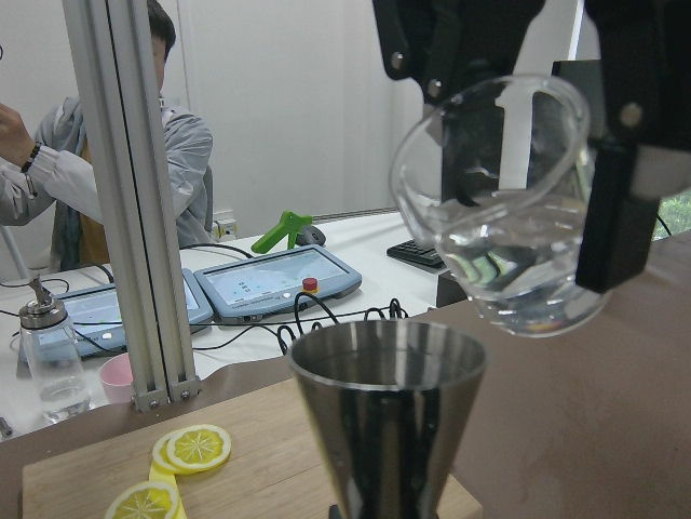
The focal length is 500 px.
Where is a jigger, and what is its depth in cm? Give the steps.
Position in the image: (408, 429)
Edge pixels: (310, 419), (466, 419)
Size in the image = 466 - 310 = 156 px
Actual size ≈ 4.0 cm
Distance from the camera = focal length · actual size / size in the image = 500 · 4.0 / 156 = 12.8 cm
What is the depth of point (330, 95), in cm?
269.6
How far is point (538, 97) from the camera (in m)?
0.13
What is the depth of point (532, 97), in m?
0.13
